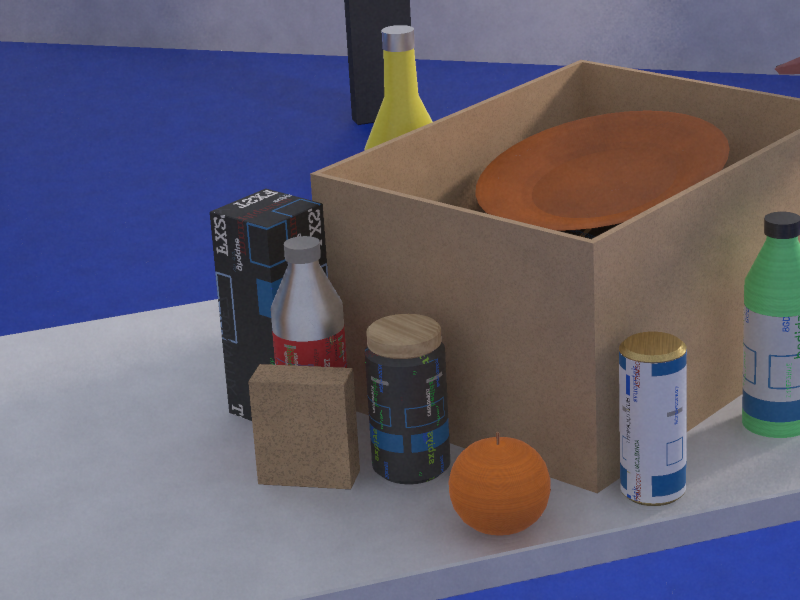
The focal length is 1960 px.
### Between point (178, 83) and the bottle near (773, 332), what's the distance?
The bottle near (773, 332) lies at a distance from point (178, 83) of about 3.66 meters.

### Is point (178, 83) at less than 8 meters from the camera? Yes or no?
Yes.

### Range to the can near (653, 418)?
The range from the camera to the can near (653, 418) is 1.55 meters.

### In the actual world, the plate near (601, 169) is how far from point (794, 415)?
The plate near (601, 169) and point (794, 415) are 0.31 meters apart.

